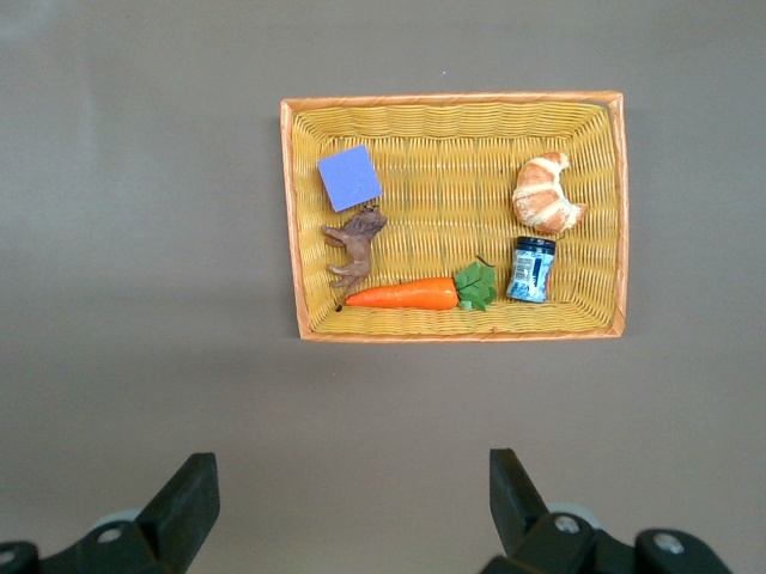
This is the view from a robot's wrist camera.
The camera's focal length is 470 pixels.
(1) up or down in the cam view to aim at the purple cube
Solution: Up
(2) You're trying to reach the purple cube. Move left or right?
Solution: Left
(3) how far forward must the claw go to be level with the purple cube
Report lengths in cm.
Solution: 38.6 centimeters
